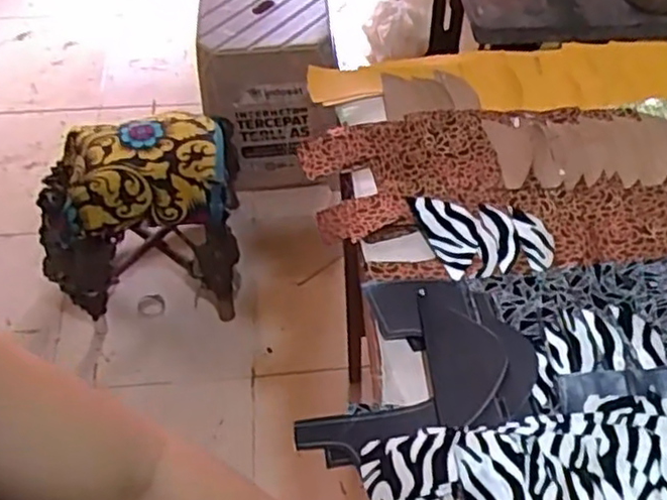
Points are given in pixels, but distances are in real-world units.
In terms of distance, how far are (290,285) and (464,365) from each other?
98.5cm

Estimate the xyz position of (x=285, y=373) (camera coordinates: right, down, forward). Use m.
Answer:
(-0.100, 0.258, 1.495)

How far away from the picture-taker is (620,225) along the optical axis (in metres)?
0.723

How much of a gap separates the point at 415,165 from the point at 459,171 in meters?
0.049

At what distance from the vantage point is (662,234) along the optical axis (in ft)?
2.352

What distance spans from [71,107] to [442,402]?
1.760 metres

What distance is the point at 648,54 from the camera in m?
0.889

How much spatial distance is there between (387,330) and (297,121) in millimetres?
1021

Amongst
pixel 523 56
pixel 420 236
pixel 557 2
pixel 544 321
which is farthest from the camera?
pixel 557 2

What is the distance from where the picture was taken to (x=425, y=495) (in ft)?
1.842

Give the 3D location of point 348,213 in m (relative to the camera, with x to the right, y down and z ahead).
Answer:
(0.017, -0.039, 0.759)

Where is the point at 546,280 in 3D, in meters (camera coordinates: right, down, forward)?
(0.207, 0.030, 0.680)

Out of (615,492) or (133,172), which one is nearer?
(615,492)

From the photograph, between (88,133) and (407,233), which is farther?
(88,133)

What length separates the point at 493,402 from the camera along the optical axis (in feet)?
1.970

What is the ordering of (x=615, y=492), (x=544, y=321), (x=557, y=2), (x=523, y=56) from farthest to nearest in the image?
1. (x=557, y=2)
2. (x=523, y=56)
3. (x=544, y=321)
4. (x=615, y=492)

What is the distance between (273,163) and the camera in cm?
170.9

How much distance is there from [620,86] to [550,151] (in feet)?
0.617

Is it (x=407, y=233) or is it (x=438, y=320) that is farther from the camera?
(x=407, y=233)

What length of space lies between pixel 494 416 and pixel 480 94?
43.0cm

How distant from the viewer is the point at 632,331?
64.1cm

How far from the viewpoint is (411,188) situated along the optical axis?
759 millimetres

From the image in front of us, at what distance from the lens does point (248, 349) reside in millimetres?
1537
